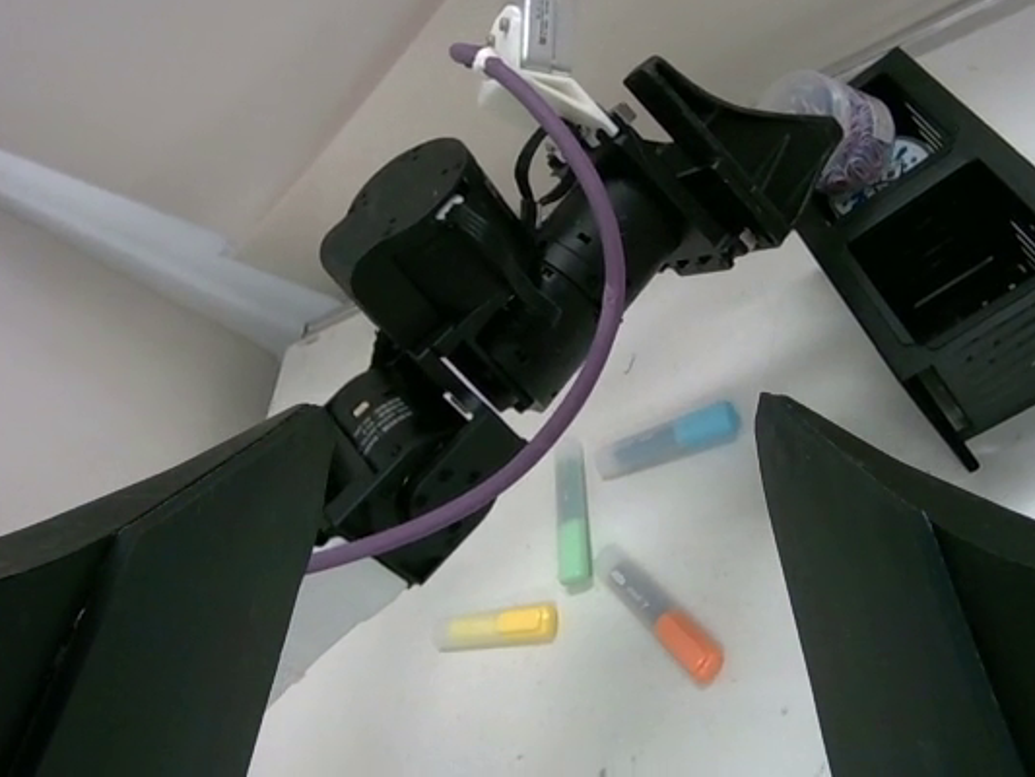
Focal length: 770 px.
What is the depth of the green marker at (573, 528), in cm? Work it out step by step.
Real size: about 11.8 cm
Endpoints: (572, 441), (575, 591)
Apparent size = sqrt((575 - 572)^2 + (591 - 441)^2) = 150 px
Depth = focal length * real size / apparent size = 770 * 11.8 / 150 = 60.6 cm
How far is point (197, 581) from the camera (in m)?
0.096
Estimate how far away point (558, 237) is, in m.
0.320
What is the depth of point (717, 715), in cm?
45.8
